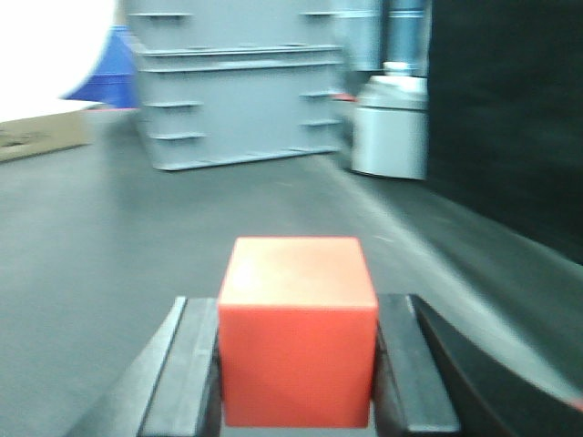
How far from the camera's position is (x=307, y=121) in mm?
1000

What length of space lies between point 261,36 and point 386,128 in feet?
0.994

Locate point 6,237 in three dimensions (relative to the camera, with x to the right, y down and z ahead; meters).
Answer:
(-0.413, 0.051, 0.654)

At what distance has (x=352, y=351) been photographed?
9.4 cm

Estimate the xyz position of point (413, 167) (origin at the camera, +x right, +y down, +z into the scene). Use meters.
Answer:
(0.233, -0.068, 0.881)

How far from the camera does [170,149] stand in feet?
3.010

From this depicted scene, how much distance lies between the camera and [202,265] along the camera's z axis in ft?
1.942

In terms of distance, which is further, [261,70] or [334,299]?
[261,70]

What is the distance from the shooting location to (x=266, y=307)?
9.1cm

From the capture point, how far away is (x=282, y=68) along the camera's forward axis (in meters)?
0.925

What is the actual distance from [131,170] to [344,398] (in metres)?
0.917

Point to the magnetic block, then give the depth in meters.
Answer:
(298, 360), 0.095 meters

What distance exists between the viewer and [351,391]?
0.098m

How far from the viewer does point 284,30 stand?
2.959 feet

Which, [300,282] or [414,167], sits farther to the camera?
[414,167]

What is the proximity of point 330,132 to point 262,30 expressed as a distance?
26.9 centimetres

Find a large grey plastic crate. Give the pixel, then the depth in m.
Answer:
[232,86], 0.904 m

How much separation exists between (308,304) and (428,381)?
0.087 ft

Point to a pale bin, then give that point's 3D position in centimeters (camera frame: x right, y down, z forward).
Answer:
[391, 132], at (18.7, -13.3, 86.5)
